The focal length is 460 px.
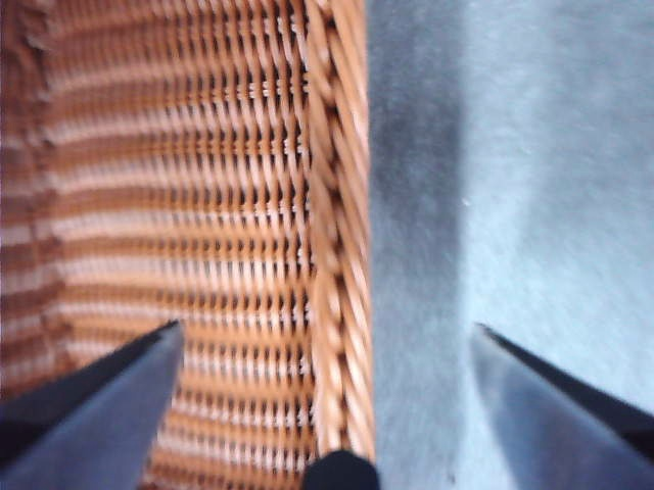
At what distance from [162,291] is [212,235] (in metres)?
0.037

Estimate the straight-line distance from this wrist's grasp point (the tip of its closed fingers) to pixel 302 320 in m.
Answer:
0.057

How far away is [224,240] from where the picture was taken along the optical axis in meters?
0.193

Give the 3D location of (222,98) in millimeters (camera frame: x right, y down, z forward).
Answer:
(-45, -57, 183)

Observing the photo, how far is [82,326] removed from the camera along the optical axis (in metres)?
0.222

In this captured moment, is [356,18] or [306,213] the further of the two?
[306,213]

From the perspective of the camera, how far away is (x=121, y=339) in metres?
0.216

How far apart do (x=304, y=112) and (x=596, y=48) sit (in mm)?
101

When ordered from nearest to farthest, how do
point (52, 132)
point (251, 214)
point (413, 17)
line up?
1. point (413, 17)
2. point (251, 214)
3. point (52, 132)

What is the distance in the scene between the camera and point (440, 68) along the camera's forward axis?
0.165 metres

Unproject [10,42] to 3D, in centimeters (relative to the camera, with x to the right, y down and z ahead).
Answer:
(-14.3, -8.9, 20.2)

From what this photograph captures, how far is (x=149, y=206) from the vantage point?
0.202 m

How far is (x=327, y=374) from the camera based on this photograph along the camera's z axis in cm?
15.3

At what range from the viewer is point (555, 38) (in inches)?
6.00

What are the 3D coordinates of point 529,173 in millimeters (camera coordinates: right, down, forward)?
(68, -25, 161)

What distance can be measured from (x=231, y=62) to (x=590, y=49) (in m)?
0.127

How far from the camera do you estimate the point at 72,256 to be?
0.219 m

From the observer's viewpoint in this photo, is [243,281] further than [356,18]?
Yes

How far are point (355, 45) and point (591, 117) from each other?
8.1 cm

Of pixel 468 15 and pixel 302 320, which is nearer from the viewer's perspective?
pixel 468 15

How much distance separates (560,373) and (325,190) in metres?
0.090

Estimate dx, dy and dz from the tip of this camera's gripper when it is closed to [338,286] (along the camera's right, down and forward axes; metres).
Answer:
(0.001, -0.012, 0.017)

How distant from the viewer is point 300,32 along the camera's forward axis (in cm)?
17.1

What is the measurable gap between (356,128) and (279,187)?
0.049 meters

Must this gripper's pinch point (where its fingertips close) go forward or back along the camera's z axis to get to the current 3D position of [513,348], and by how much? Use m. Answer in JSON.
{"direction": "back", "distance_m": 0.038}

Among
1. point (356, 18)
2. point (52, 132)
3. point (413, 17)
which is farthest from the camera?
point (52, 132)

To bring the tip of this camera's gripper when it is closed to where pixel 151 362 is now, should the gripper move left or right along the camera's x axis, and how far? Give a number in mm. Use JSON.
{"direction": "left", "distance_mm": 33}
